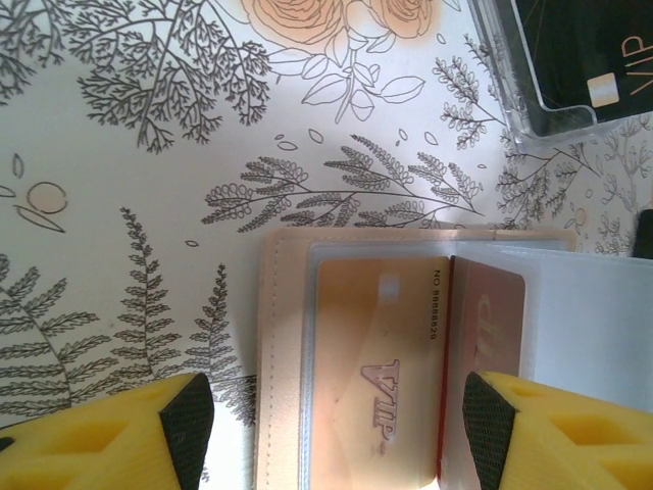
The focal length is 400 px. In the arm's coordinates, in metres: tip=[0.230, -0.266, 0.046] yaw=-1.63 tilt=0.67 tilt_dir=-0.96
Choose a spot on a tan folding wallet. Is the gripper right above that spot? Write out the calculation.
Tan folding wallet: pixel (279, 357)
Where the gripper would land: (289, 359)
Offset right in the picture ≈ -0.002 m
Offset up in the picture ≈ 0.000 m
Picture right, in the arm's axes = (cos(yaw), sin(yaw)) = (cos(-1.63), sin(-1.63)) = (-0.059, -0.998)
Picture up, in the arm's axes = (-sin(yaw), cos(yaw)) = (0.998, -0.059)
Move = offset right · picture right + offset up · picture up = -0.002 · (-0.059, -0.998) + 0.000 · (0.998, -0.059) = (0.000, 0.002) m
Goal = tip + move = (0.230, -0.266) + (0.000, 0.002) = (0.230, -0.264) m
Distance to move = √(0.000² + 0.002²) = 0.002 m
Lined up (within 0.02 m)? 0.002 < 0.02, so yes
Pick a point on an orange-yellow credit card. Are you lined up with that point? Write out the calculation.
Orange-yellow credit card: pixel (379, 357)
Where the gripper would land: (289, 359)
Offset right in the picture ≈ 0.030 m
Offset up in the picture ≈ -0.004 m
Picture right, in the arm's axes = (cos(yaw), sin(yaw)) = (cos(-1.63), sin(-1.63)) = (-0.059, -0.998)
Picture up, in the arm's axes = (-sin(yaw), cos(yaw)) = (0.998, -0.059)
Move = offset right · picture right + offset up · picture up = 0.030 · (-0.059, -0.998) + (-0.004) · (0.998, -0.059) = (-0.006, -0.030) m
Goal = tip + move = (0.230, -0.266) + (-0.006, -0.030) = (0.224, -0.296) m
Distance to move = √((-0.006)² + (-0.030)²) = 0.031 m
Lined up (within 0.02 m)? 0.031 ≥ 0.02, so no
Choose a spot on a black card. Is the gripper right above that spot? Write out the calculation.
Black card: pixel (587, 56)
Where the gripper would land: (289, 359)
Offset right in the picture ≈ 0.107 m
Offset up in the picture ≈ 0.098 m
Picture right, in the arm's axes = (cos(yaw), sin(yaw)) = (cos(-1.63), sin(-1.63)) = (-0.059, -0.998)
Picture up, in the arm's axes = (-sin(yaw), cos(yaw)) = (0.998, -0.059)
Move = offset right · picture right + offset up · picture up = 0.107 · (-0.059, -0.998) + 0.098 · (0.998, -0.059) = (0.091, -0.113) m
Goal = tip + move = (0.230, -0.266) + (0.091, -0.113) = (0.321, -0.379) m
Distance to move = √(0.091² + (-0.113)²) = 0.145 m
Lined up (within 0.02 m)? 0.145 ≥ 0.02, so no
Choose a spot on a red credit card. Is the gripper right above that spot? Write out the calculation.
Red credit card: pixel (488, 323)
Where the gripper would land: (289, 359)
Offset right in the picture ≈ 0.054 m
Offset up in the picture ≈ 0.008 m
Picture right, in the arm's axes = (cos(yaw), sin(yaw)) = (cos(-1.63), sin(-1.63)) = (-0.059, -0.998)
Picture up, in the arm's axes = (-sin(yaw), cos(yaw)) = (0.998, -0.059)
Move = offset right · picture right + offset up · picture up = 0.054 · (-0.059, -0.998) + 0.008 · (0.998, -0.059) = (0.005, -0.054) m
Goal = tip + move = (0.230, -0.266) + (0.005, -0.054) = (0.235, -0.320) m
Distance to move = √(0.005² + (-0.054)²) = 0.054 m
Lined up (within 0.02 m)? 0.054 ≥ 0.02, so no
